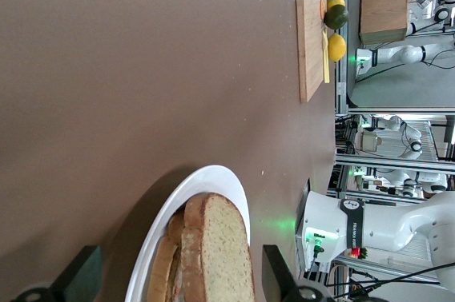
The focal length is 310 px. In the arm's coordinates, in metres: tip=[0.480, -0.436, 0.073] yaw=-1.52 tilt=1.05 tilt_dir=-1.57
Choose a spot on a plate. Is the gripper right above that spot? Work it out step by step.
Plate: pixel (182, 194)
Going straight down, the gripper lands at: (83, 226)
Offset right in the picture ≈ 0.080 m
Offset up in the picture ≈ 0.002 m
Picture right, in the arm's axes = (cos(yaw), sin(yaw)) = (cos(-1.52), sin(-1.52)) = (0.051, -0.999)
Picture up, in the arm's axes = (-sin(yaw), cos(yaw)) = (0.999, 0.051)
Move = offset right × picture right + offset up × picture up = 0.080 × (0.051, -0.999) + 0.002 × (0.999, 0.051) = (0.006, -0.080) m
Target = tip + move = (0.480, -0.436) + (0.006, -0.080) = (0.486, -0.516) m
Distance to move = √(0.006² + (-0.080)²) = 0.080 m
Lined up (within 0.02 m)? 0.080 ≥ 0.02, so no
